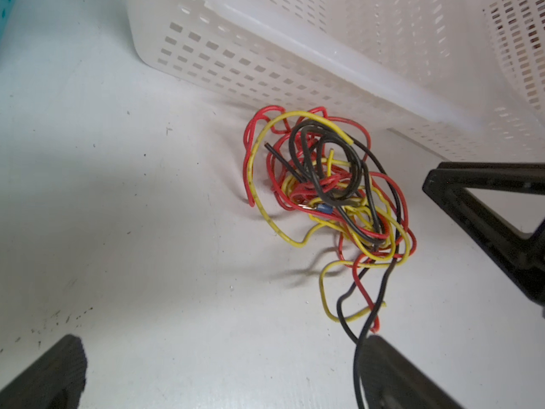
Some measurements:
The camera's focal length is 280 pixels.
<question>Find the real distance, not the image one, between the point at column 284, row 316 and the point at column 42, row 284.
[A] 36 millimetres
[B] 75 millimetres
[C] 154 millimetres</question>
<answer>[C] 154 millimetres</answer>
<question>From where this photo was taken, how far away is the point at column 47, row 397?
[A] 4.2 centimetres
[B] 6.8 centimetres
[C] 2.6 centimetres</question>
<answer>[B] 6.8 centimetres</answer>
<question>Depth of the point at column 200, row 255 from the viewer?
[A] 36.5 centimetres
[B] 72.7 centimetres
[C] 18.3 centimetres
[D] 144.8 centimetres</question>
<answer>[C] 18.3 centimetres</answer>
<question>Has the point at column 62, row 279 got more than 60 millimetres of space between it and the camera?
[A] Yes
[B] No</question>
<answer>[A] Yes</answer>
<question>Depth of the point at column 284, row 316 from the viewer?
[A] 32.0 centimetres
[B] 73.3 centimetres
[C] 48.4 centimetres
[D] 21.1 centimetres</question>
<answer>[D] 21.1 centimetres</answer>
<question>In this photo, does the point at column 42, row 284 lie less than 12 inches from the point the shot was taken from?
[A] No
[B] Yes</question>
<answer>[B] Yes</answer>
